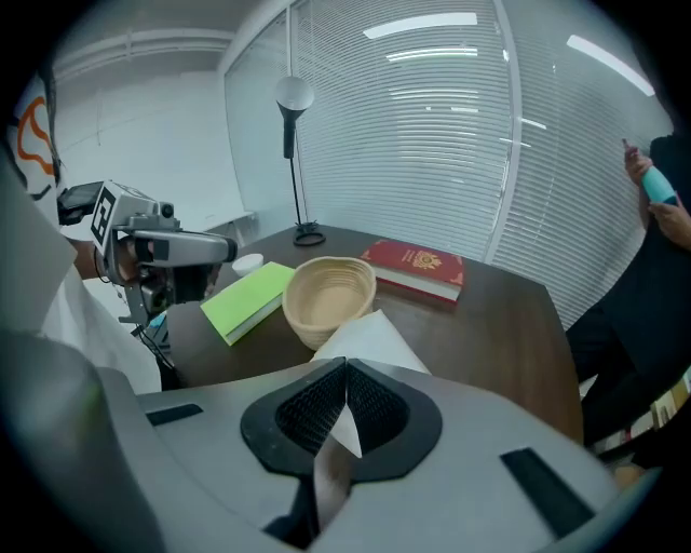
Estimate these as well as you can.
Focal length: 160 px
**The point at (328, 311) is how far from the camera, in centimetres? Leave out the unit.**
33.5

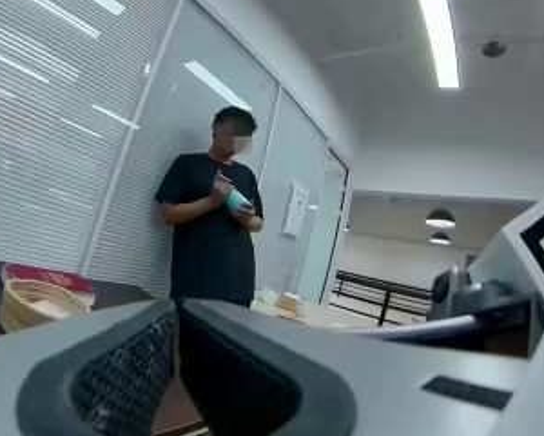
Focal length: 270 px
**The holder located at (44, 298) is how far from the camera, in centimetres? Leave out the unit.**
49.4

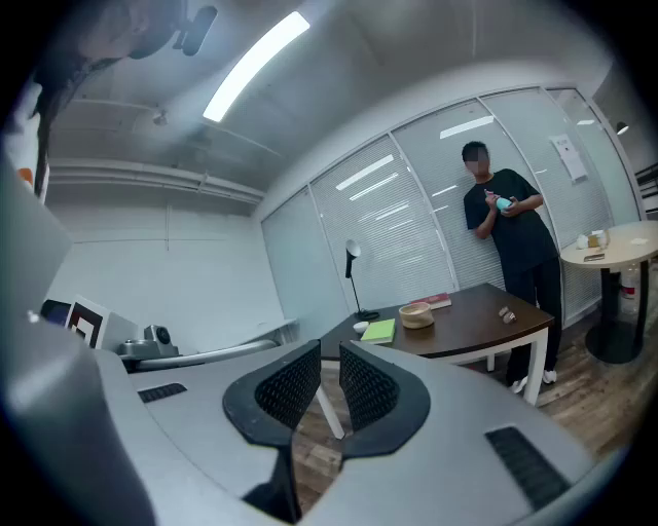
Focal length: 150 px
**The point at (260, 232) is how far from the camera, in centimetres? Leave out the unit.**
235.6

